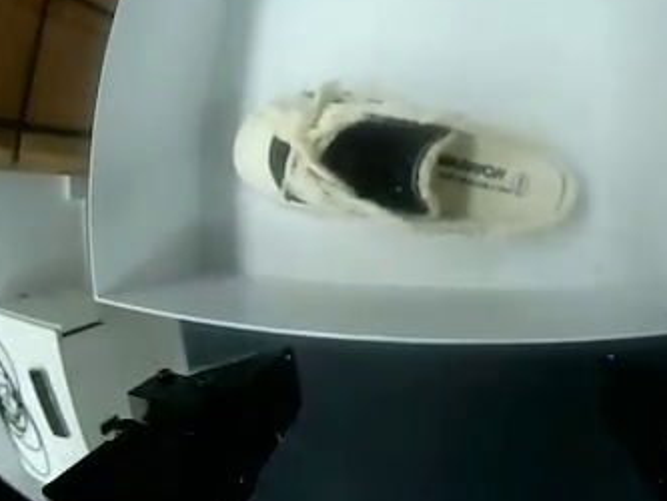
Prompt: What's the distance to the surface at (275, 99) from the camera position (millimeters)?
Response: 359 mm

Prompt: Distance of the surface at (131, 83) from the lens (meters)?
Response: 0.276 m

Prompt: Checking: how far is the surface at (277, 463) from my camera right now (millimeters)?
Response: 404 mm

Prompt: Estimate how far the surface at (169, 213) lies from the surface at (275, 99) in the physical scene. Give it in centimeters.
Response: 13.6 cm

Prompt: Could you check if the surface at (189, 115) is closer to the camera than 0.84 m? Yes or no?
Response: yes

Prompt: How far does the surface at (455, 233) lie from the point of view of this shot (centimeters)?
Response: 32.4 cm

